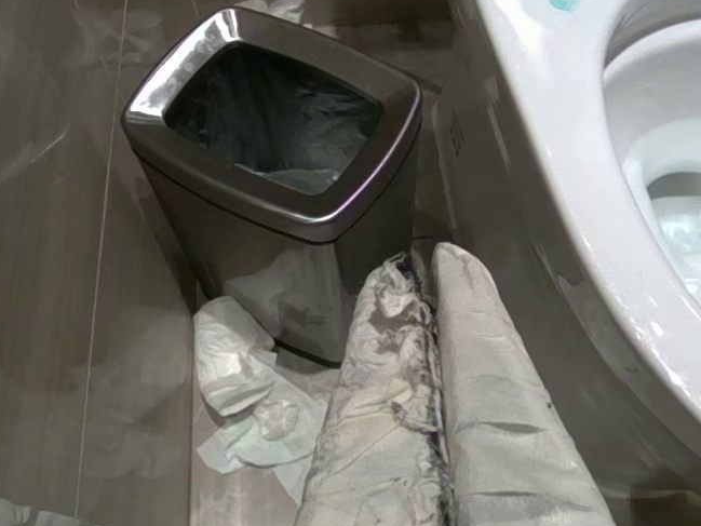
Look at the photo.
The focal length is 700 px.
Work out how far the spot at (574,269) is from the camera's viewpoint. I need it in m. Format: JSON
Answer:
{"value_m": 0.410}
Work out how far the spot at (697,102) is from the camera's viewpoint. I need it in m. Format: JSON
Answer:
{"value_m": 0.608}
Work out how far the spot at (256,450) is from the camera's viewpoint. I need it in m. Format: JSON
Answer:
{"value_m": 0.781}
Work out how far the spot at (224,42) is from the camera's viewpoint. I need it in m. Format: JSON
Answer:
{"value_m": 0.678}
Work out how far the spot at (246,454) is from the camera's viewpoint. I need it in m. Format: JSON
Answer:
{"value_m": 0.780}
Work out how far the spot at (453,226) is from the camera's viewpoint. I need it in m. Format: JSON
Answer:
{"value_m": 0.895}
